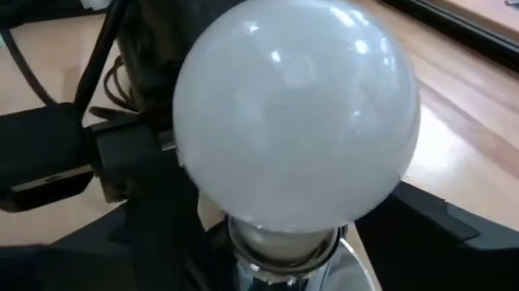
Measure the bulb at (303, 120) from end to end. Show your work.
True span ~ 5.0 cm
Edges: (209, 26), (382, 198)
Span in pixels = sqrt((382 - 209)**2 + (198 - 26)**2) = 244 px
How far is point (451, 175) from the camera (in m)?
0.230
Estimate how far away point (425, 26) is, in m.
0.421
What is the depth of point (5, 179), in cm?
10.5
